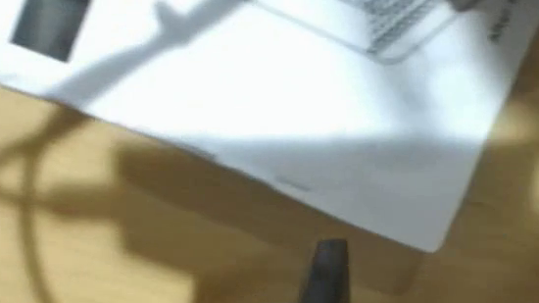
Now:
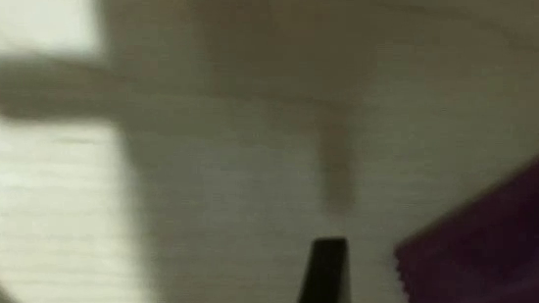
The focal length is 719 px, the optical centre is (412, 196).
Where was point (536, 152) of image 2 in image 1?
out of view
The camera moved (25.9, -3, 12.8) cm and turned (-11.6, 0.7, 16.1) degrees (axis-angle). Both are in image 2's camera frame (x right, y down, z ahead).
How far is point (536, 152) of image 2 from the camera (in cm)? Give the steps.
In image 1: out of view, so can't triangulate
Depth: about 17.0 cm
